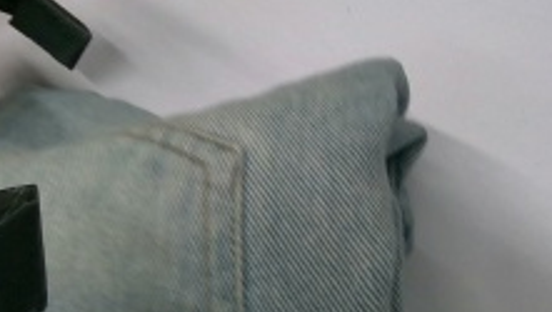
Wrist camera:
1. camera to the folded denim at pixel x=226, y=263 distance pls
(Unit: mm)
112
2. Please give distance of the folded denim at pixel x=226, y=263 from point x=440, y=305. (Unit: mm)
101
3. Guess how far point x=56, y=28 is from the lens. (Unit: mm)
274
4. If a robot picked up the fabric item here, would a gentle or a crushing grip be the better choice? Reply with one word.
Gentle
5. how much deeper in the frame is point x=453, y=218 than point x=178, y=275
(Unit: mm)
89
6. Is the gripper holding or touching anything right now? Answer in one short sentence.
The dark fingers are close to the folded light-blue denim, but it isn't clear whether they are touching it.
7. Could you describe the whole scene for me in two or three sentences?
A folded piece of faded light-blue denim with a stitched, pocket-like outline lies on a plain, pale surface. Two dark gripper fingers poke into view at the left edge, one near the top and one lower down.
